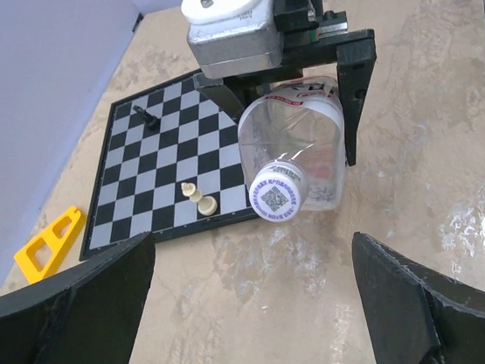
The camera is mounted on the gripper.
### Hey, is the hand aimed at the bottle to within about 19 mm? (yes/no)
No.

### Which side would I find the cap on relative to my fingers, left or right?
right

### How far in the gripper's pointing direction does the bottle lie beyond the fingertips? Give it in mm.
82

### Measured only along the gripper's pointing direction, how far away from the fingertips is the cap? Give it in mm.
37

